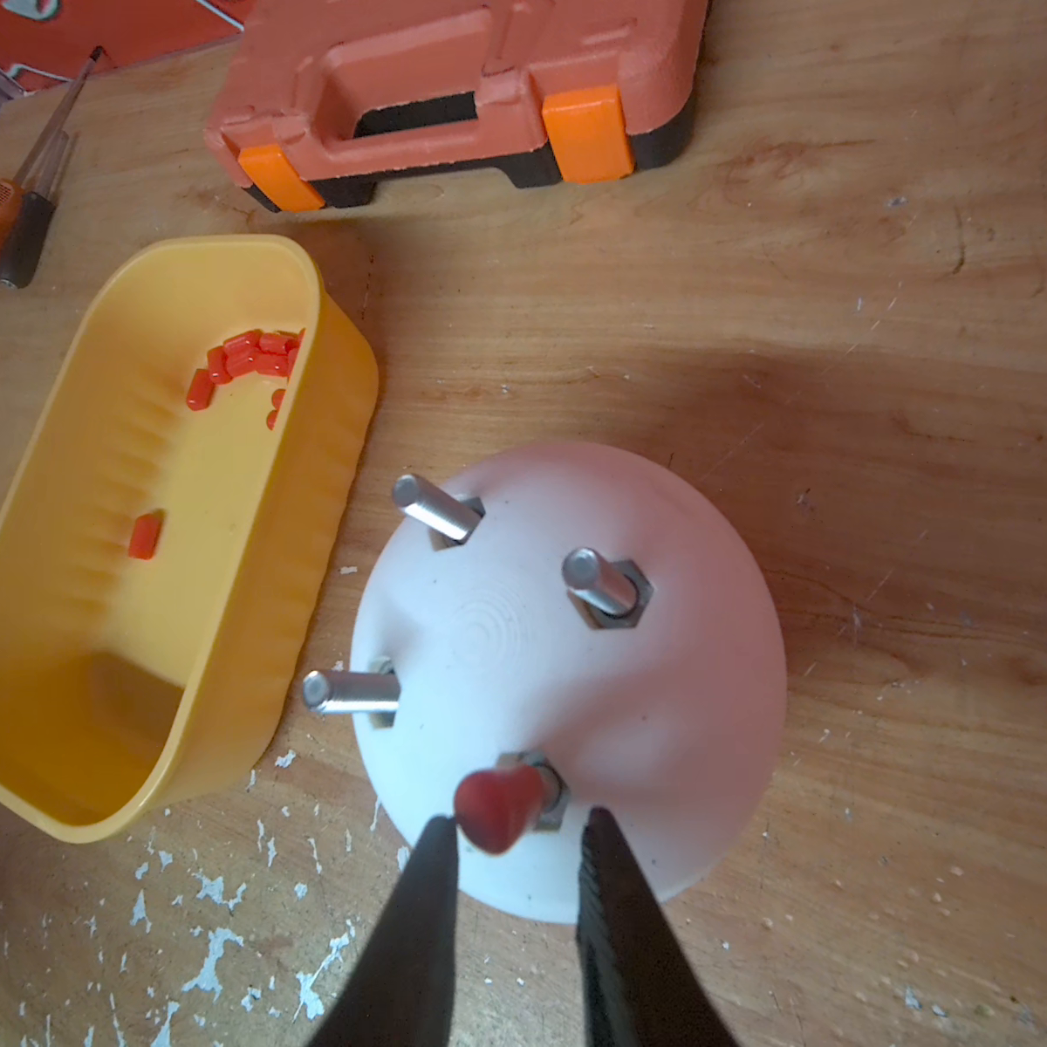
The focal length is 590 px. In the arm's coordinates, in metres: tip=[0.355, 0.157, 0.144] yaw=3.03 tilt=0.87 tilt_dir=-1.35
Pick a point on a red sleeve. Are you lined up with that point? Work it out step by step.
Red sleeve: pixel (497, 804)
Going straight down, the gripper lands at: (544, 836)
Gap right in the image ~ 0.001 m
Gap up in the image ~ 0.006 m
Image right, in the arm's axes = (cos(yaw), sin(yaw)) = (cos(3.03), sin(3.03)) = (-0.994, 0.111)
Image up, in the arm's axes = (-sin(yaw), cos(yaw)) = (-0.111, -0.994)
Move = gap right * image right + gap up * image up = 0.001 * (-0.994, 0.111) + 0.006 * (-0.111, -0.994) = (-0.002, -0.006) m
New position = tip + move = (0.355, 0.157) + (-0.002, -0.006) = (0.353, 0.151) m
Distance to move = sqrt((-0.002)**2 + (-0.006)**2) = 0.006 m
Lined up (within 0.02 m)? 0.006 < 0.02, so yes
